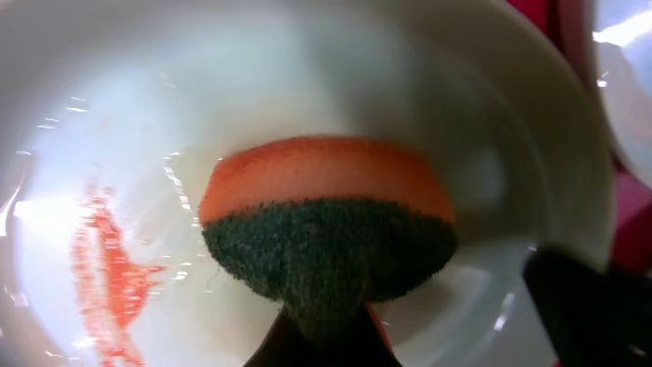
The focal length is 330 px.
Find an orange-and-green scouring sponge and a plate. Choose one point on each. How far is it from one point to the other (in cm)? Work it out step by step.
Orange-and-green scouring sponge: pixel (327, 214), depth ≈ 7.1 cm
Plate: pixel (153, 85), depth ≈ 8.1 cm
Offset across the image ≈ 5.3 cm
Depth offset = 8.1 - 7.1 = 1.0 cm
Total distance = √(offset across the image² + depth offset²) = √(5.3² + 1.0²) = 5.4 cm
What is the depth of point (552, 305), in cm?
10.5
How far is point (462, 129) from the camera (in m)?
0.091
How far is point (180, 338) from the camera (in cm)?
11.4
